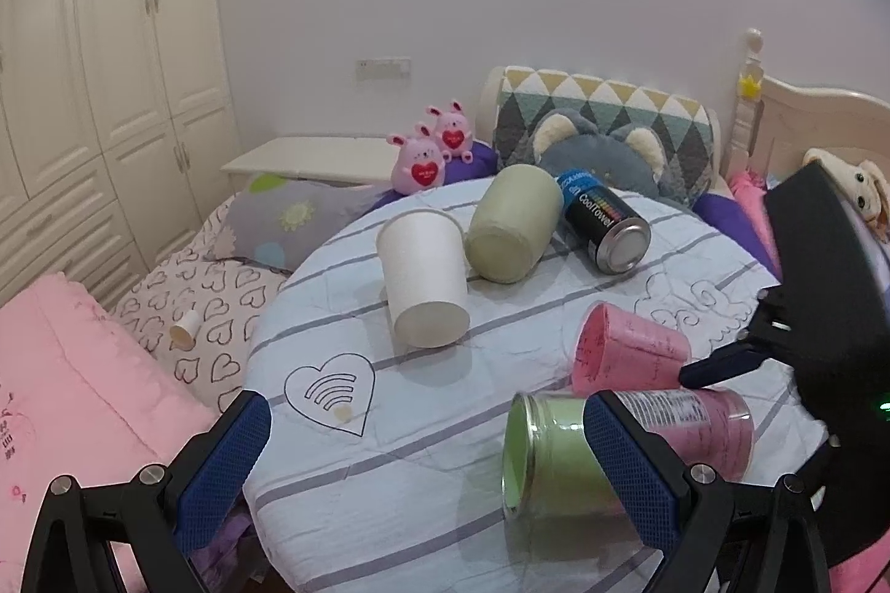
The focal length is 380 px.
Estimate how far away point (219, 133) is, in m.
1.648
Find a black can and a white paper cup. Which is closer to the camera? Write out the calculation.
Black can: at (615, 236), depth ≈ 30.1 cm
White paper cup: at (420, 244), depth ≈ 26.9 cm
Compare the depths: 26.9 < 30.1
Answer: white paper cup
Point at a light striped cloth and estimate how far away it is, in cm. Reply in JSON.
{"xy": [386, 527], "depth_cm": 16.7}
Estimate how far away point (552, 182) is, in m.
0.341
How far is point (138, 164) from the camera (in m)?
1.278
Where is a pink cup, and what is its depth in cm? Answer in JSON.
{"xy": [622, 350], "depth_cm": 18.3}
